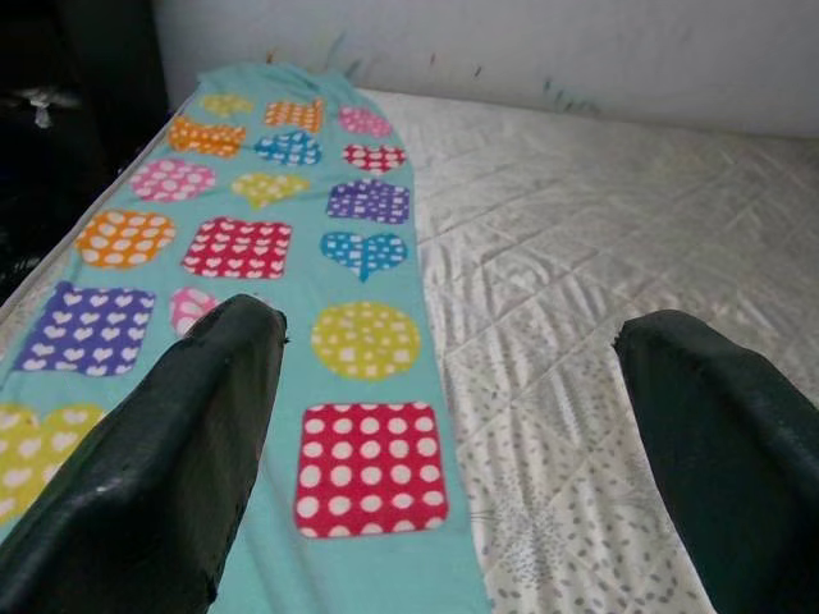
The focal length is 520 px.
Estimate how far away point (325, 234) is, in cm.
76.7
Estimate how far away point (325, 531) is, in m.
0.432
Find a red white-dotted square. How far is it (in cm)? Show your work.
Location: (371, 473)
Opposite edges: (299, 470), (442, 468)
Apparent size = √((442 − 299)² + (470 − 468)²) = 143 px
Physical size ≈ 13.2 cm
Distance from the camera = focal length × physical size / apparent size = 520 × 13.2 / 143 = 48.0 cm
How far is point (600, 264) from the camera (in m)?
0.796
